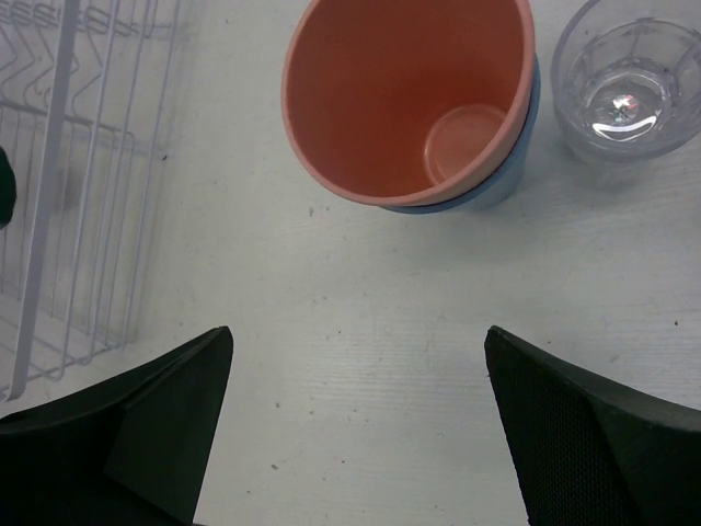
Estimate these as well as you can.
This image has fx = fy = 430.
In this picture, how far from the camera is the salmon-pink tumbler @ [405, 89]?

Close to 216 millimetres.

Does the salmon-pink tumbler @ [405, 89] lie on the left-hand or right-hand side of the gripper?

Right!

